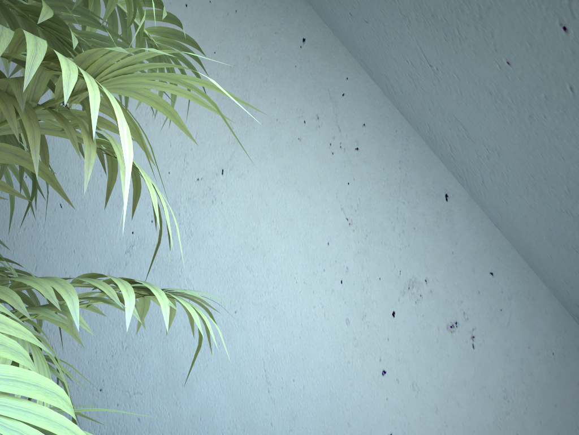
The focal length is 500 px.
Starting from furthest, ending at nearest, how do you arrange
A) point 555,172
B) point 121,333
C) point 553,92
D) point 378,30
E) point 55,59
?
point 121,333, point 378,30, point 555,172, point 553,92, point 55,59

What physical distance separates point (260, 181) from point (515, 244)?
0.75 metres

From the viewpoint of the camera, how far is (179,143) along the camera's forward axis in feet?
4.70

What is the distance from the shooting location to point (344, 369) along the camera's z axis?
4.64 ft

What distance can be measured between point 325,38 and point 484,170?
0.60 metres

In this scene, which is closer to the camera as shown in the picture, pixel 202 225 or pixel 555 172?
pixel 555 172

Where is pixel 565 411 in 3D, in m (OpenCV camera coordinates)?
(0.79, 0.56, 1.44)

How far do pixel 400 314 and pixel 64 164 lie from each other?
1042mm

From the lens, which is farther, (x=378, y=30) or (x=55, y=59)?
(x=378, y=30)

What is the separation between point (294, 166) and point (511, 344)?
0.81 metres

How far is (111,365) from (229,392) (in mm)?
336

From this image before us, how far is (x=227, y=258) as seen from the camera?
4.66 ft

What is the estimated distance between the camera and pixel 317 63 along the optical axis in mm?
1468

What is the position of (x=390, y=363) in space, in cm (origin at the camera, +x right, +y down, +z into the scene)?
(29, 41, 142)

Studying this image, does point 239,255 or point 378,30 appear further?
point 239,255

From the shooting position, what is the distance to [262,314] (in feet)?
4.64

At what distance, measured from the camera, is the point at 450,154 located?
54.5 inches

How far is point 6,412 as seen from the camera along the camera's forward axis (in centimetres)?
26

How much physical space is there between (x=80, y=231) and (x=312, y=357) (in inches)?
29.2

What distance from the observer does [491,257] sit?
4.78 ft

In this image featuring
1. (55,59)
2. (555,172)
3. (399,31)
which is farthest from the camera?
(399,31)

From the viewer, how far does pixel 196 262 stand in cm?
141

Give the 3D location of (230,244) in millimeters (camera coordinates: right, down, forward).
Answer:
(-168, 78, 1422)
